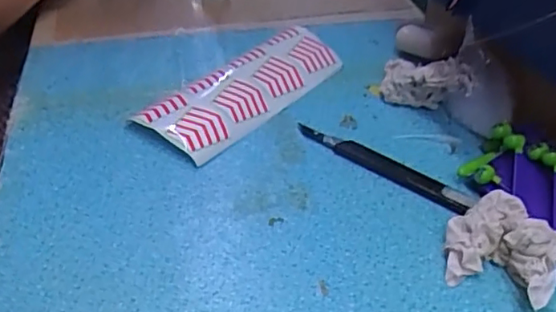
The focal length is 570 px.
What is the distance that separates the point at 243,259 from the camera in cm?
37.4

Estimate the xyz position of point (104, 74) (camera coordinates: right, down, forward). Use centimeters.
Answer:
(-16.8, -7.9, 54.4)

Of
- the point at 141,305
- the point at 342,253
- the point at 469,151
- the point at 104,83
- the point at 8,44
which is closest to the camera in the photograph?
the point at 141,305

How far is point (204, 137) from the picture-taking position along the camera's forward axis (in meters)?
0.449

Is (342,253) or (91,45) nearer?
(342,253)

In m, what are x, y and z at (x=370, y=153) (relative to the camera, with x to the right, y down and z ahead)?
(0.072, -0.002, 0.457)

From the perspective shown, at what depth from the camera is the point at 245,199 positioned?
422mm

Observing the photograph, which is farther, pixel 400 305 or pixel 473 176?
pixel 473 176

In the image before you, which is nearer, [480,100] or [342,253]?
[342,253]

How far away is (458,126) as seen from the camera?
50.8 centimetres

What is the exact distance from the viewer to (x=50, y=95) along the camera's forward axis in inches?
20.00

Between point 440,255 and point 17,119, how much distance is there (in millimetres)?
354

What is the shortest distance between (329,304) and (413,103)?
0.235 metres

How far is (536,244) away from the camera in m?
0.359

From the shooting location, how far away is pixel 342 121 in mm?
509

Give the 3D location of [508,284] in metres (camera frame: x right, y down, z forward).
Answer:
(0.145, 0.082, 0.371)

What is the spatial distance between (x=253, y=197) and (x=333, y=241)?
0.069 meters

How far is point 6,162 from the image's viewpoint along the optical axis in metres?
0.435

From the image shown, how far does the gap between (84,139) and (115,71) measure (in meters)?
0.107

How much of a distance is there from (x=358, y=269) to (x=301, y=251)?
0.039m

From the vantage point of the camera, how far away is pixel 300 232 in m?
0.399

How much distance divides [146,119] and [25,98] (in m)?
0.121

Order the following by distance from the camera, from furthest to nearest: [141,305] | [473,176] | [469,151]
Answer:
[469,151] > [473,176] > [141,305]
